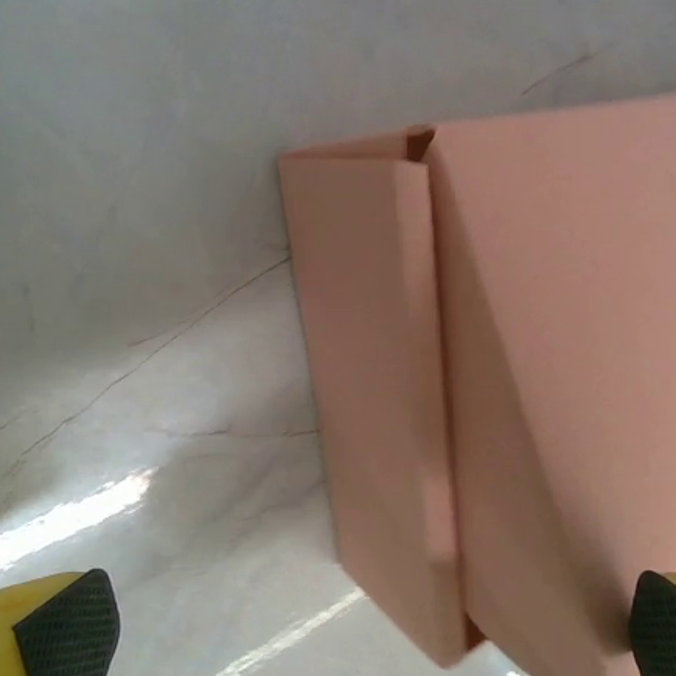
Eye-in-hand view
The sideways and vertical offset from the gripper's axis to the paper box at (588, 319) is 0.035 meters right and 0.037 meters up.
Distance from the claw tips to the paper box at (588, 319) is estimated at 0.057 meters.
